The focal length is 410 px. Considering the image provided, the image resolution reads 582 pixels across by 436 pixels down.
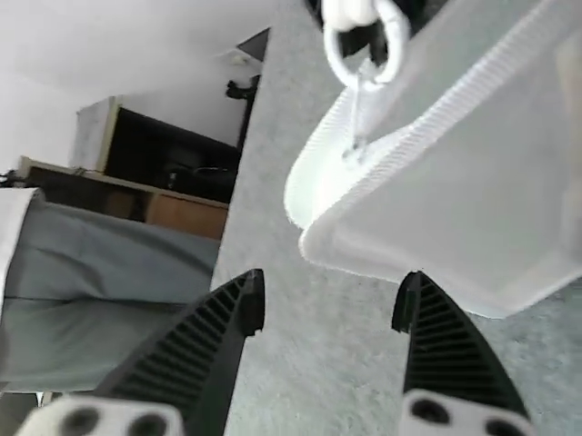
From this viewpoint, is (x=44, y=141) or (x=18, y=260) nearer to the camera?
(x=18, y=260)

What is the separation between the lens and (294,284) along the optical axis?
460 mm

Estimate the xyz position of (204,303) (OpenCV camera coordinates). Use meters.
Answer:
(-0.020, 0.024, 0.110)

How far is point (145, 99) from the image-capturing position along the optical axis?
1.677 m

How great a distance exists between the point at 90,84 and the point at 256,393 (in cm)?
144.2

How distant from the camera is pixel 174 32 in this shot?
149.6 cm

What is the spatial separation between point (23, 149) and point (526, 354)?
1.668 m

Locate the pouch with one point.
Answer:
(455, 182)

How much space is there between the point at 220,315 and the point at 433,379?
2.06 inches

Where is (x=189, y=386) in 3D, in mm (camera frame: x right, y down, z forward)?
(-19, 36, 87)

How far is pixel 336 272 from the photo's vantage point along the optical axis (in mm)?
412

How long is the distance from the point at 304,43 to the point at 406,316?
48.0 centimetres

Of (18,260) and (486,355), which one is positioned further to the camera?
(18,260)

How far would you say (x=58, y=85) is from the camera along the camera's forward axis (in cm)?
149.6

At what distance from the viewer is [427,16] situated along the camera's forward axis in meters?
0.092

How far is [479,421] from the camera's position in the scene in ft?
0.218

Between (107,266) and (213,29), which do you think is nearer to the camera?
(107,266)

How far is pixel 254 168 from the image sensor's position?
0.564m
